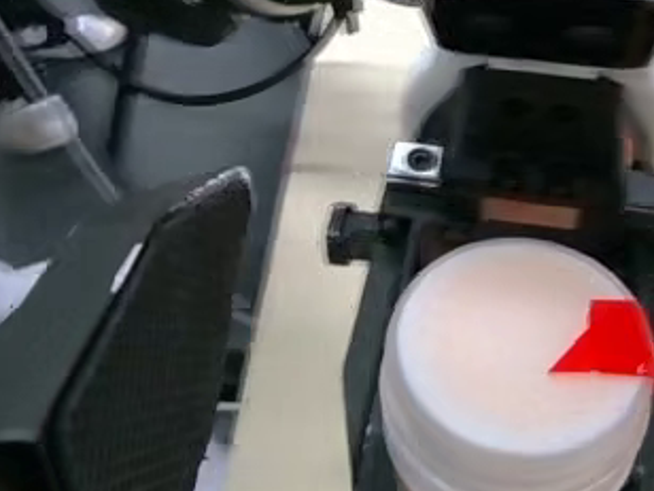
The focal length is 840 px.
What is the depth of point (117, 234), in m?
0.075
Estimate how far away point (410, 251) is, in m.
0.161
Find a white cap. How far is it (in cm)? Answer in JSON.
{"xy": [512, 451], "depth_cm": 10.2}
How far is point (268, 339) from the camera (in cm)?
32.4
